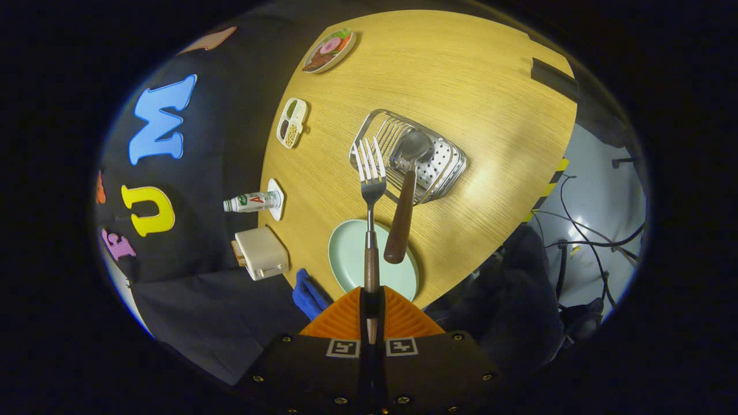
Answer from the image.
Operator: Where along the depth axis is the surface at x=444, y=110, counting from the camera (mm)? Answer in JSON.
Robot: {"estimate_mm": 221}
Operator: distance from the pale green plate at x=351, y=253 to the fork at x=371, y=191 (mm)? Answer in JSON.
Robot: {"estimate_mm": 238}
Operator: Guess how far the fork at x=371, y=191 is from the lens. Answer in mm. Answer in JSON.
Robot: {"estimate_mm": 153}
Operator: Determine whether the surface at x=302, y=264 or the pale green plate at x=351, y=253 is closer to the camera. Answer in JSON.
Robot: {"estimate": "pale green plate at x=351, y=253"}
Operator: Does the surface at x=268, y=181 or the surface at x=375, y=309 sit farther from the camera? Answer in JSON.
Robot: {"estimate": "surface at x=268, y=181"}
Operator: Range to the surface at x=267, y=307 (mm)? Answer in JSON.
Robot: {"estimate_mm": 734}
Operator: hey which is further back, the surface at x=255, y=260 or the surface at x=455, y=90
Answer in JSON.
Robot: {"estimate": "surface at x=255, y=260"}
